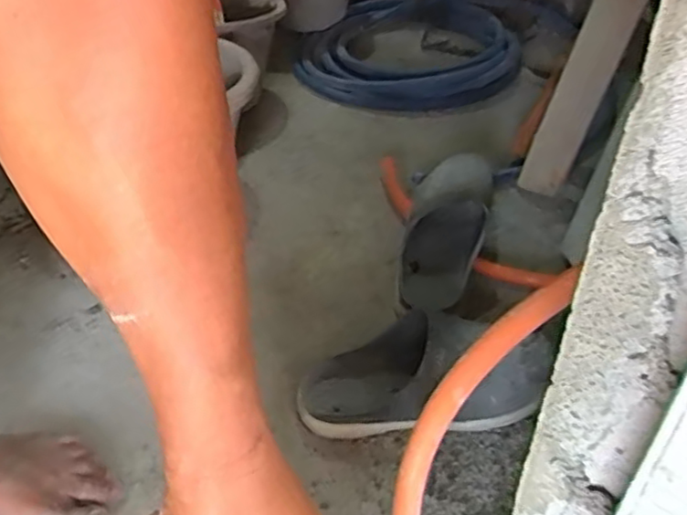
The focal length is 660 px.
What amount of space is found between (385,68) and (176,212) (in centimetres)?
102.8

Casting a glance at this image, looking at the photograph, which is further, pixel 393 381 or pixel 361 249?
pixel 361 249

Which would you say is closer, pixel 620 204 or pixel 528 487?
pixel 620 204

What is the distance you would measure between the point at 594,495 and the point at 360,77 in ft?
3.235

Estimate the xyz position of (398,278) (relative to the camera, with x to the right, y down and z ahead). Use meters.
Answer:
(0.064, 0.024, 0.755)

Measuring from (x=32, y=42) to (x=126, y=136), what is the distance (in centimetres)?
3.9

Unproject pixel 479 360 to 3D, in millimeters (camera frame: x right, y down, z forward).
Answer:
(85, 64, 408)

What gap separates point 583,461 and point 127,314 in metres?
0.242

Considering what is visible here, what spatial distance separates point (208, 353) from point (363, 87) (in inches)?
38.97

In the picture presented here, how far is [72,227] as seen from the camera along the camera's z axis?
0.784 ft

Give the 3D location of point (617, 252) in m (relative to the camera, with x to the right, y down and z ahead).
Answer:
(0.105, -0.002, 0.250)

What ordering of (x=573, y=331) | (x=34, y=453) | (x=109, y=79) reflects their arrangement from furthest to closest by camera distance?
(x=34, y=453)
(x=573, y=331)
(x=109, y=79)

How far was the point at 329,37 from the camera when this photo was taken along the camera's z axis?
49.06 inches

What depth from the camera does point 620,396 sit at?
11.41 inches

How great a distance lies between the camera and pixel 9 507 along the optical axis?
55.6 centimetres

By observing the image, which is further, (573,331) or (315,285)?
(315,285)

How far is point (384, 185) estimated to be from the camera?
0.926 m

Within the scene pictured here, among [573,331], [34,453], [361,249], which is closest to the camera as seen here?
[573,331]

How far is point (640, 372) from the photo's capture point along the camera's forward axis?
0.901 ft

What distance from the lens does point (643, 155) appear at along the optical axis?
22.3cm

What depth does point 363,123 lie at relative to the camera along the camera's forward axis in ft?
3.493

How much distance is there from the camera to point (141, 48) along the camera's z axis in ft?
0.686

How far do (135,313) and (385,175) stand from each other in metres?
0.715
